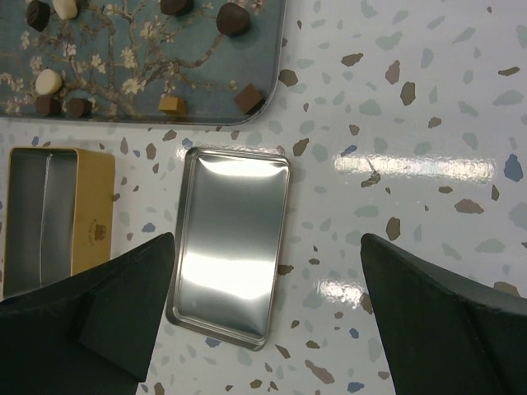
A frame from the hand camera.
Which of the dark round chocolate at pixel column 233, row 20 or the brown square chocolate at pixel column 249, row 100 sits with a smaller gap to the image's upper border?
the dark round chocolate

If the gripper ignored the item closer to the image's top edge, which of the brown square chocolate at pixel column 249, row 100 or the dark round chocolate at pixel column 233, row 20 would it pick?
the brown square chocolate

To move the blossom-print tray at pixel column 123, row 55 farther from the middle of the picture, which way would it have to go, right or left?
left

